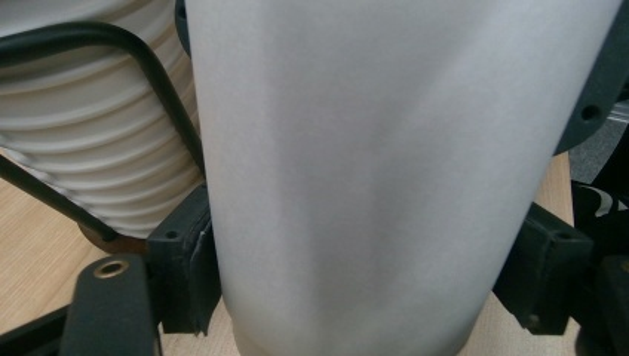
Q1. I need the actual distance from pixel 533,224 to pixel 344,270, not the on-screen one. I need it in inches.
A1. around 1.8 in

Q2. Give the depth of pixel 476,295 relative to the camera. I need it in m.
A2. around 0.066 m

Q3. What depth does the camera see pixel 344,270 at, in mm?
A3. around 58 mm

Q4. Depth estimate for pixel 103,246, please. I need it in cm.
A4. around 17.5 cm

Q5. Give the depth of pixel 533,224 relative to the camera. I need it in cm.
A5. around 7.1 cm

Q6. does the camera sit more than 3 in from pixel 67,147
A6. yes

